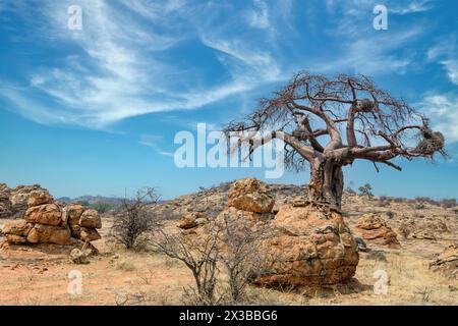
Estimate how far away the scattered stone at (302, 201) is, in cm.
822.7
